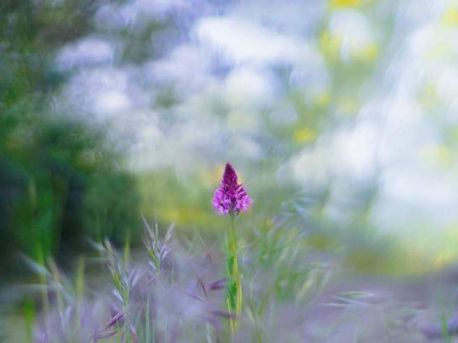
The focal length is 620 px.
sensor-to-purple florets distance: 25.5 inches
